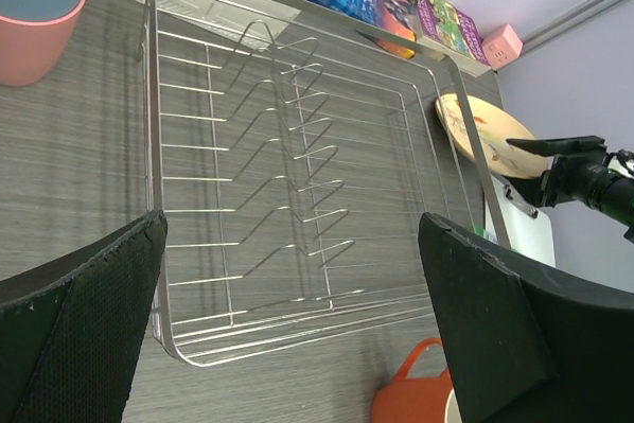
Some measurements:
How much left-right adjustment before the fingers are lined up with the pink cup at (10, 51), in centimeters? left 19.1 cm
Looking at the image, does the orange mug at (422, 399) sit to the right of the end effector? yes
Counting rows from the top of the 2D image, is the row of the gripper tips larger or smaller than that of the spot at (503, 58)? larger
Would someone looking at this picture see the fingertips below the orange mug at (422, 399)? no
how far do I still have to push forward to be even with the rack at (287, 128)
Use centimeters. about 26.5 cm
